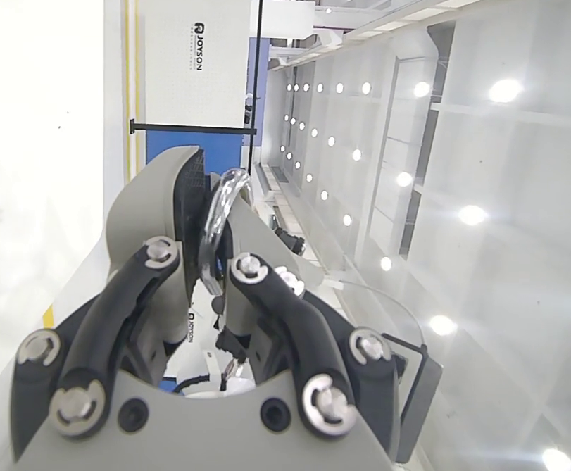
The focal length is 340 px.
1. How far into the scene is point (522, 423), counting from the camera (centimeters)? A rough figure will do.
approximately 753 cm
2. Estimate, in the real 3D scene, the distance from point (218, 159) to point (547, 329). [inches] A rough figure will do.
approximately 290 in
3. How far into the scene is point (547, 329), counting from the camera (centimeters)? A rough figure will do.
approximately 743 cm
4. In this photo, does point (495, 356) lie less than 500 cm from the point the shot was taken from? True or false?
false
